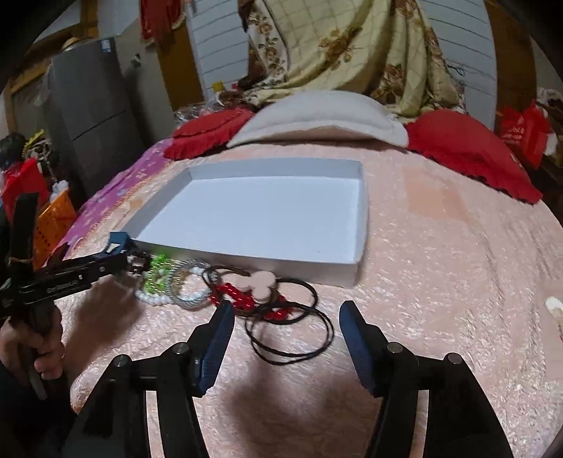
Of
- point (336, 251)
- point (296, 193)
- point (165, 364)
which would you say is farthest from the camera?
point (296, 193)

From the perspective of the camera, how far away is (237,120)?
20.81 inches

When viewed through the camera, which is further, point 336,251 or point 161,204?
point 161,204

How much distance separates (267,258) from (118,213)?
0.449 metres

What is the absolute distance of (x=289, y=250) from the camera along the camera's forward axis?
8.95 inches

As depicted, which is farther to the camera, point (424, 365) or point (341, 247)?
point (341, 247)

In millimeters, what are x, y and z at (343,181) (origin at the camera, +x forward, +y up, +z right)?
(314, 106, 93)

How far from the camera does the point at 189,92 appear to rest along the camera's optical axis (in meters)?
1.088

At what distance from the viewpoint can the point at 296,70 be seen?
2.498 feet

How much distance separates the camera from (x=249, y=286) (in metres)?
0.187

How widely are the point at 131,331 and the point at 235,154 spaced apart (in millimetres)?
418

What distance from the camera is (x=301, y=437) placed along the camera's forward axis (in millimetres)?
104

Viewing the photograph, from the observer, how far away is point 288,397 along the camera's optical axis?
0.415 feet

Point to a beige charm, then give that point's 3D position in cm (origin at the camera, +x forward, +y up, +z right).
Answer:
(260, 282), at (18.9, -2.8, -2.0)

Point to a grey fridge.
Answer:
(92, 116)

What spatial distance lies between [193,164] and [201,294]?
17.51 inches

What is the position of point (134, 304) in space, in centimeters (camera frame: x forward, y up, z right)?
(20.4, -6.3, -17.3)

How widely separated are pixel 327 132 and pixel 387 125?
0.434ft

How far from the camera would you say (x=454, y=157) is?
1.035ft
